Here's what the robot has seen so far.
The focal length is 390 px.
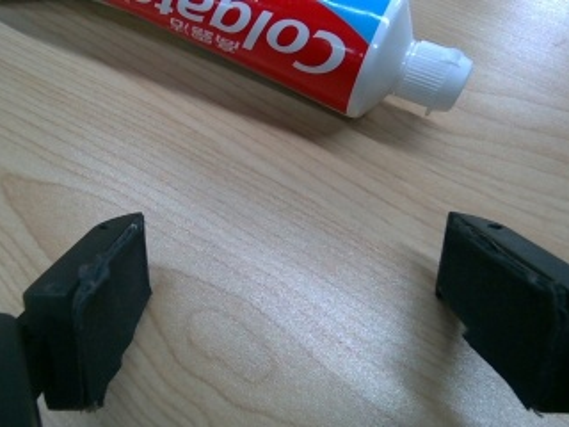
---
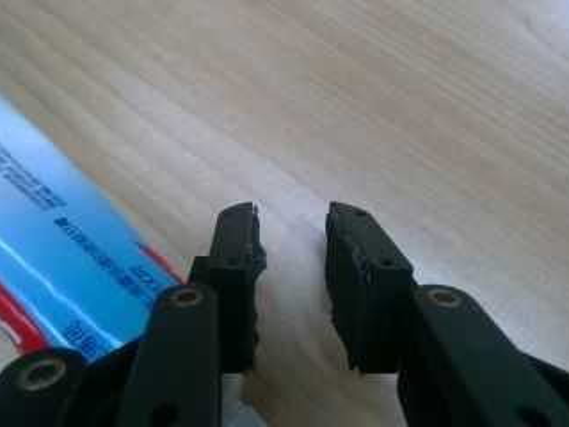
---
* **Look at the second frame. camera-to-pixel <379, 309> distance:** 0.074 m
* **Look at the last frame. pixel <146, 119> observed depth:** 0.136 m
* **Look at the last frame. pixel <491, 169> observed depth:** 0.126 m
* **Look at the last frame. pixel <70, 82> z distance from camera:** 0.143 m
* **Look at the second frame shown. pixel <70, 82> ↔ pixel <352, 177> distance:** 0.112 m
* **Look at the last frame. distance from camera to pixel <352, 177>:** 0.127 m
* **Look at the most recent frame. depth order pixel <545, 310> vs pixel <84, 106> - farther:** pixel <84, 106>
